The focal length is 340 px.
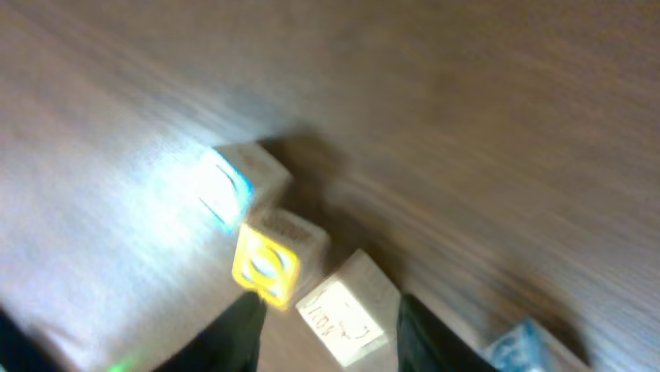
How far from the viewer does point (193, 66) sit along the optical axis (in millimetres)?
183

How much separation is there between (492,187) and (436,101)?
0.130 ft

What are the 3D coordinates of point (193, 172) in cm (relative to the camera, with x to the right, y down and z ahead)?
(-7.9, -0.8, 19.8)

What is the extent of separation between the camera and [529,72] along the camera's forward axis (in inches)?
4.60

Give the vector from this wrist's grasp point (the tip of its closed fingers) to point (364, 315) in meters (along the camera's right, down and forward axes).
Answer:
(0.015, 0.016, 0.035)

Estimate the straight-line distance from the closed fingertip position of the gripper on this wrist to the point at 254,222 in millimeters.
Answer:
66

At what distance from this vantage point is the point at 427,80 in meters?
0.132

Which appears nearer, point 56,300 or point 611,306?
point 611,306

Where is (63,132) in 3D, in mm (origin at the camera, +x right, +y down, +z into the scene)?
(-200, -39, 251)

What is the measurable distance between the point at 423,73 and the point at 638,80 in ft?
0.220

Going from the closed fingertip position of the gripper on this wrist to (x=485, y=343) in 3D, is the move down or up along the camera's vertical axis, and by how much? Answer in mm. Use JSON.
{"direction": "down", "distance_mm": 33}

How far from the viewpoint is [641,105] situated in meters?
0.105

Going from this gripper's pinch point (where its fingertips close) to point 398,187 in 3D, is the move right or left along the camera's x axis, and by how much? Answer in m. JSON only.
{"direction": "right", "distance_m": 0.031}

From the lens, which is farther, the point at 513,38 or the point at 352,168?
the point at 352,168

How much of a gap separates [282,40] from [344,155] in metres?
0.062

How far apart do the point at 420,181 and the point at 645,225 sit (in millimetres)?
75

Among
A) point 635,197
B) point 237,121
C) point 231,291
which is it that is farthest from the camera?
point 231,291

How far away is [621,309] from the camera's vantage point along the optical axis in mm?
118

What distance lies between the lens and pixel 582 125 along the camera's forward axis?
11.3 cm

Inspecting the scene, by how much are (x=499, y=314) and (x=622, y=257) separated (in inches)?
1.86

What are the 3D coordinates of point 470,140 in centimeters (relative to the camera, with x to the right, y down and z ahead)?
(5.6, -1.7, 12.9)

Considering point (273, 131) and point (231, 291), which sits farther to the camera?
point (231, 291)

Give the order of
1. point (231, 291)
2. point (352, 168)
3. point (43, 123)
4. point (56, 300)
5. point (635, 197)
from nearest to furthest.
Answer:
point (635, 197) < point (352, 168) < point (231, 291) < point (43, 123) < point (56, 300)

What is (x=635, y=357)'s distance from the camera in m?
0.119

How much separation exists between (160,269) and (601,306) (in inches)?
9.50

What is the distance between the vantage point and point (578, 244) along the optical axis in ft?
0.393

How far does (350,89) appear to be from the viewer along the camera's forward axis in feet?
0.481
